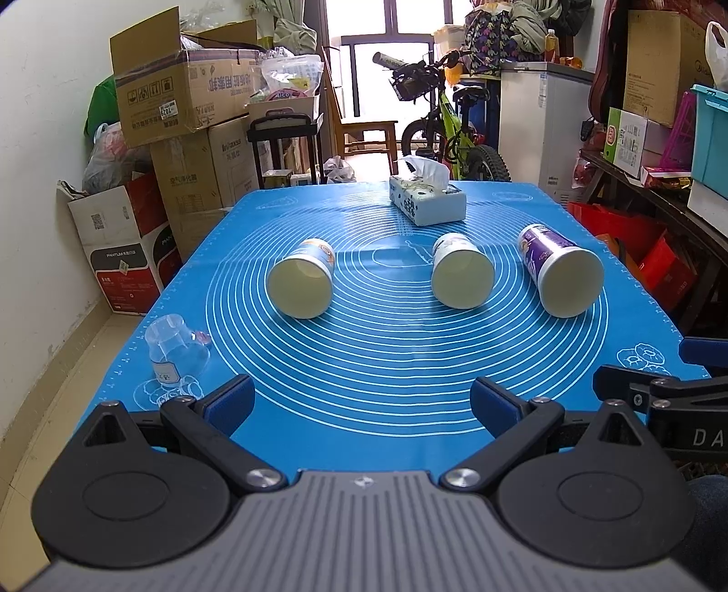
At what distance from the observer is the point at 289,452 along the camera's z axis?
0.743ft

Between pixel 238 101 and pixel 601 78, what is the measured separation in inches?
52.17

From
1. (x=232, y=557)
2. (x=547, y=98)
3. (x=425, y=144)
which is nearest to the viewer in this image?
(x=232, y=557)

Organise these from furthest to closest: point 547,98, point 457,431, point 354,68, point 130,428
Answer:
1. point 354,68
2. point 547,98
3. point 457,431
4. point 130,428

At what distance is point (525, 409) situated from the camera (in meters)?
0.096

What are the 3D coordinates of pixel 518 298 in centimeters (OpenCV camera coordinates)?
(17.2, 0.1, 35.6)

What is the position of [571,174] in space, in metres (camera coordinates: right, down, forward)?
(0.952, -0.570, 1.286)

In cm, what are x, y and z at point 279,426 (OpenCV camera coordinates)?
(-6.7, 10.0, 24.6)

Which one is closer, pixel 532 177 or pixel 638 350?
pixel 638 350

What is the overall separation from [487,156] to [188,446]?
950mm

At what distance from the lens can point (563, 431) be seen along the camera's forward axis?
0.269 feet

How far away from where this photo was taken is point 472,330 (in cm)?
32.1

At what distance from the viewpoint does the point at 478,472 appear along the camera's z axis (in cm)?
6.1

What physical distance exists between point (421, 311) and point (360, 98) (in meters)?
2.991

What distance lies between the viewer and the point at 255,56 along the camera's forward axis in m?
0.896

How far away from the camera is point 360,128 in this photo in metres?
1.859

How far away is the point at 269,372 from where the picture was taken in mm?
292

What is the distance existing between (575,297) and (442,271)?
0.148m

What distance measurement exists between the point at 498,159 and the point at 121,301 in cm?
137.9

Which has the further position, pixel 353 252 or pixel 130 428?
pixel 353 252

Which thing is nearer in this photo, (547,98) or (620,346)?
(620,346)

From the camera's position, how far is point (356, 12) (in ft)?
7.257

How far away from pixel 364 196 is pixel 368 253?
0.233 metres
